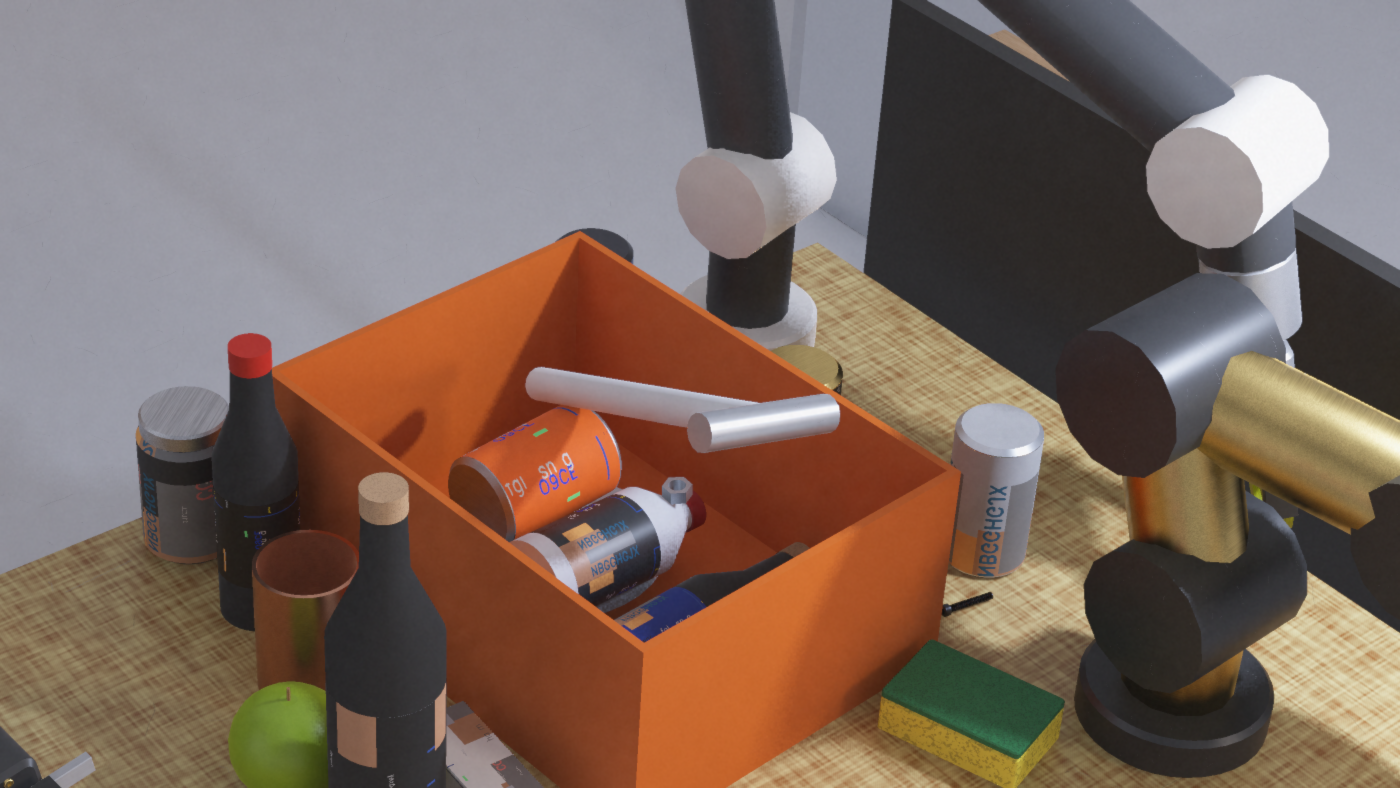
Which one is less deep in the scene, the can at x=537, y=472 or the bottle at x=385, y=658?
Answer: The bottle is closer.
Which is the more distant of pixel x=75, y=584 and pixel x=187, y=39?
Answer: It's pixel x=187, y=39.
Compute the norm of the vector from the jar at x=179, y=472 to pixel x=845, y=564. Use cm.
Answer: It's about 50 cm.
